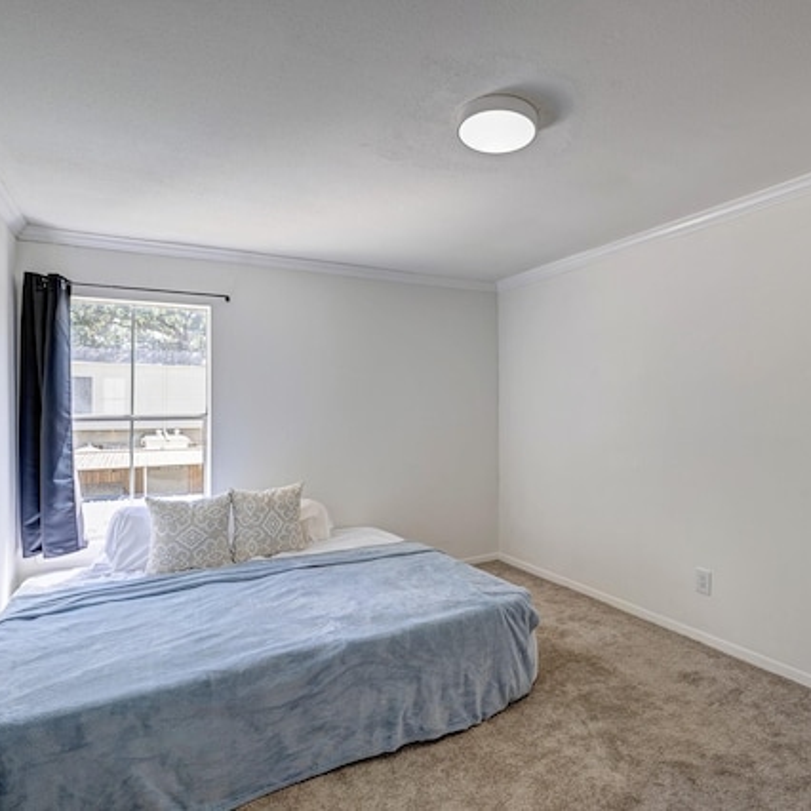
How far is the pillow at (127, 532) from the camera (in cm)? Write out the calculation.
Edges: (135, 501), (125, 572)
True size ~ 39.1 cm
Size in the image = sqrt((135 - 125)**2 + (572 - 501)**2) = 72 px
Focal length ~ 590 px
Depth = focal length * true size / size in the image = 590 * 39.1 / 72 = 320.4 cm
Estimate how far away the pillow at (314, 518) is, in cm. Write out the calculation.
Edges: (306, 498), (319, 543)
True size ~ 29.6 cm
Size in the image = sqrt((319 - 306)**2 + (543 - 498)**2) = 47 px
Depth = focal length * true size / size in the image = 590 * 29.6 / 47 = 371.6 cm
